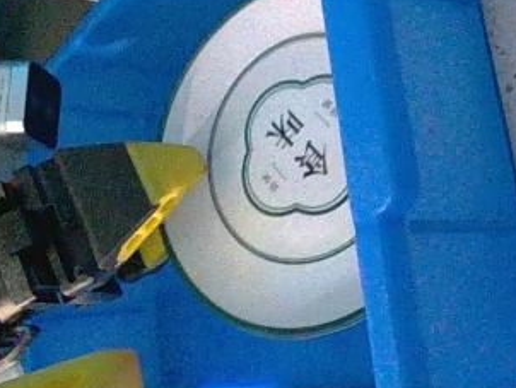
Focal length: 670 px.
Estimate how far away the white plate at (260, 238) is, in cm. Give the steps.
Actual span ≈ 16.8 cm
Opposite edges: (229, 17), (274, 332)
Span in pixels = √((274 - 229)² + (332 - 17)²) = 318 px
Depth = focal length × actual span / span in pixels = 670 × 16.8 / 318 = 35.4 cm
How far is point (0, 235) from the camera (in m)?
0.302
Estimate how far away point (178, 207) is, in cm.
37.3
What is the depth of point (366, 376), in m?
0.324
